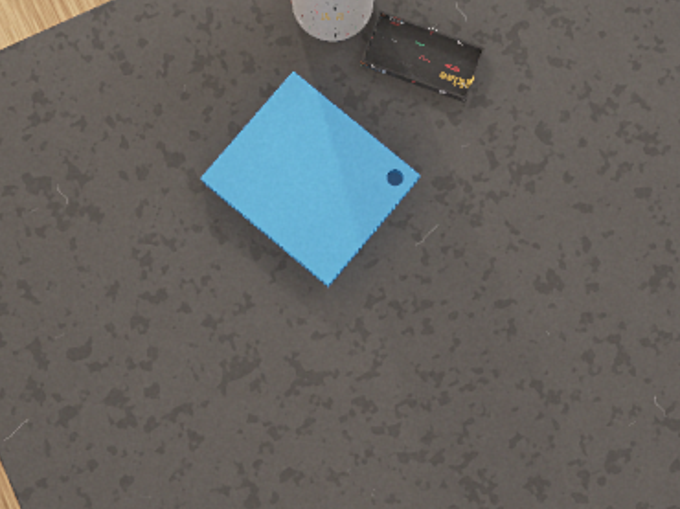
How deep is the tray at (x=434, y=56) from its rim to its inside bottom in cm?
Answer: 0.8
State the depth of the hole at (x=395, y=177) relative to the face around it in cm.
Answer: 1.2
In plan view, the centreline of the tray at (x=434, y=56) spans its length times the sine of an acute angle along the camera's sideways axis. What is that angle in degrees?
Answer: 69
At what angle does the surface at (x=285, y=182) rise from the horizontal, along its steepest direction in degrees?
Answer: 0
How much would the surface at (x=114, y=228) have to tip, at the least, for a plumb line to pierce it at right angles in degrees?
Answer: 0
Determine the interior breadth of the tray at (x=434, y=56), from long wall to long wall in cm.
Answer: 3.3
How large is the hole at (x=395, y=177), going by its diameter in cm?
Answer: 1.1
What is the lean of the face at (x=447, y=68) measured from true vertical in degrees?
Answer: 90
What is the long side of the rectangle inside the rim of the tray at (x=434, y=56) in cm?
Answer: 7.0
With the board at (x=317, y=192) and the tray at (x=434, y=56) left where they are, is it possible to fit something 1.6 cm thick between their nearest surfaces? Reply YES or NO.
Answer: YES
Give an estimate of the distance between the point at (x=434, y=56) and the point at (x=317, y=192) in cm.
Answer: 12.1
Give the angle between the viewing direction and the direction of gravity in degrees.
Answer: 6
